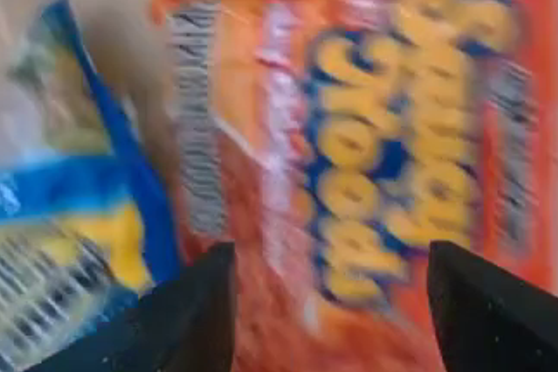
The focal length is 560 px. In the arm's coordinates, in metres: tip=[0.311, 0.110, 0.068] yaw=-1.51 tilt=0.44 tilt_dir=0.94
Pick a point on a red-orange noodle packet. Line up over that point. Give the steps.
Red-orange noodle packet: at (367, 179)
Spot straight below the gripper: (392, 210)
Gap right in the picture ≈ -0.007 m
Gap up in the picture ≈ 0.008 m
Picture right, in the arm's axes = (cos(yaw), sin(yaw)) = (cos(-1.51), sin(-1.51)) = (0.061, -0.998)
Picture up, in the arm's axes = (-sin(yaw), cos(yaw)) = (0.998, 0.061)
Move = gap right · picture right + gap up · picture up = -0.007 · (0.061, -0.998) + 0.008 · (0.998, 0.061) = (0.008, 0.007) m
New position = tip + move = (0.311, 0.110) + (0.008, 0.007) = (0.319, 0.117) m
Length of the move = √(0.008² + 0.007²) = 0.011 m
Already lined up (within 0.02 m)? 0.011 < 0.02, so yes
